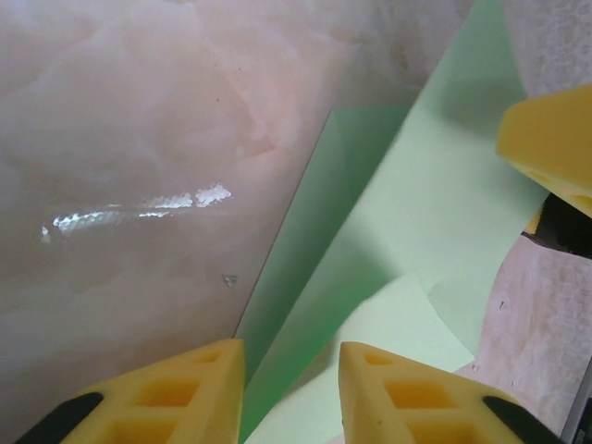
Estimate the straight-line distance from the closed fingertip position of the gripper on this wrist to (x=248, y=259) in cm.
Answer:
3.0

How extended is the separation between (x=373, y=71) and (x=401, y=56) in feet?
0.077

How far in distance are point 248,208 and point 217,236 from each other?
0.49 inches

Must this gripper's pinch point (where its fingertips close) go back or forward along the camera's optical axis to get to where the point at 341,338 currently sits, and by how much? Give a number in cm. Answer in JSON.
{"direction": "forward", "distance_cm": 3.3}

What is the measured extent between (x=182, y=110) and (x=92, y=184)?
28 millimetres

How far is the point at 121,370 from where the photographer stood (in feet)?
0.272

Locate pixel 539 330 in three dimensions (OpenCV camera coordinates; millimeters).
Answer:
(219, 93, 316)

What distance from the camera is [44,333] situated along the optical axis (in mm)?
73

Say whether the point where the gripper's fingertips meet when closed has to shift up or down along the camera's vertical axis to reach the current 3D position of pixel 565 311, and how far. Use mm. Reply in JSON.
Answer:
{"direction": "down", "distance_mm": 57}

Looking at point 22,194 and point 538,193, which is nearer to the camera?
point 22,194

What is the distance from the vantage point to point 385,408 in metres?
0.060

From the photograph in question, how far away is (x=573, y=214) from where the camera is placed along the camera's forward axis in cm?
15.0

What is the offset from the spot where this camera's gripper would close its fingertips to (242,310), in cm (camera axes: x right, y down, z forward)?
(-1.4, -1.0, 1.1)

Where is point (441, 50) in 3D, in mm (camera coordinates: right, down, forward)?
(75, -86, 178)

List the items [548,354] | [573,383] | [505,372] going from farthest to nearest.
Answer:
[573,383], [548,354], [505,372]

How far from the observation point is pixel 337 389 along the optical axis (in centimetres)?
13.1

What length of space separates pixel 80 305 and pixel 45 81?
4.6 centimetres

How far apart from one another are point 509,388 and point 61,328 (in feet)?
0.990

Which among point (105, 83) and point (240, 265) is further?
point (240, 265)

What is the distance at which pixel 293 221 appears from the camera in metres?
0.117

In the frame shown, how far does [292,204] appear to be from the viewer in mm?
116

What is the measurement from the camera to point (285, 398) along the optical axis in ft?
0.381

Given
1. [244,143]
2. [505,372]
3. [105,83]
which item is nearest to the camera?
[105,83]

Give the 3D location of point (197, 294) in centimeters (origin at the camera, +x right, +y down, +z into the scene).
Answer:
(-2.4, 1.8, 9.5)

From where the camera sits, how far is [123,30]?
80mm

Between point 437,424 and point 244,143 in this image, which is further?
point 244,143

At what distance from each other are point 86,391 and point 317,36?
117 millimetres
